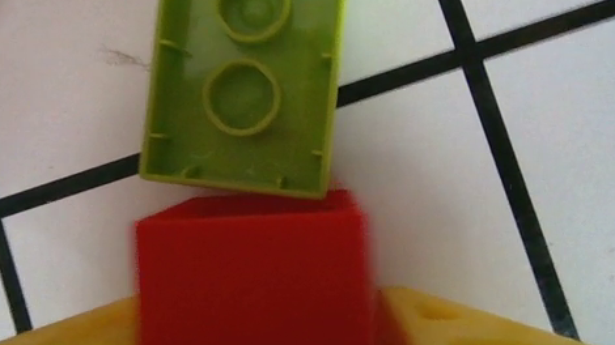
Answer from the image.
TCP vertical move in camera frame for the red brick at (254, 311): up
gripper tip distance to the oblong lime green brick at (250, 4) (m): 0.057
